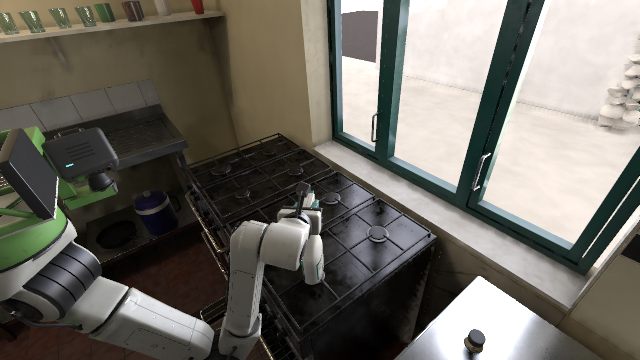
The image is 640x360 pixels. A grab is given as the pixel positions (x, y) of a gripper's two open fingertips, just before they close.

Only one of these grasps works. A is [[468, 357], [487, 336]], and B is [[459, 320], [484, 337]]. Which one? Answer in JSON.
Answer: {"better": "A", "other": "slips"}

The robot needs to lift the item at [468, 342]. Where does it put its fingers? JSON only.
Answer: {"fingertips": [[461, 334], [487, 352]]}

